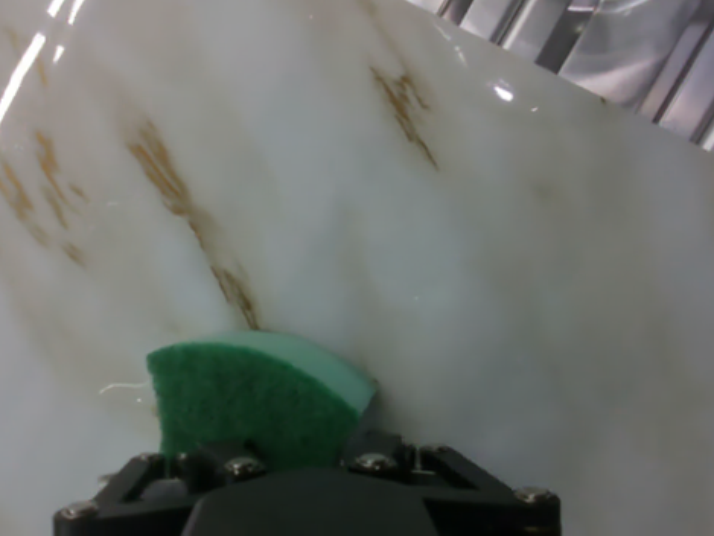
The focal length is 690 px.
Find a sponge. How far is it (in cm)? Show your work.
Position in the image: (250, 384)
Edge pixels: (155, 384), (359, 415)
Size in pixels = √((359 - 155)² + (415 - 384)²) = 206 px
Physical size ≈ 6.3 cm
Depth = focal length × physical size / size in pixels = 690 × 6.3 / 206 = 21.1 cm
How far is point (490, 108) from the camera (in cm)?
25.5
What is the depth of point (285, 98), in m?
0.262
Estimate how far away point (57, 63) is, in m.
0.270
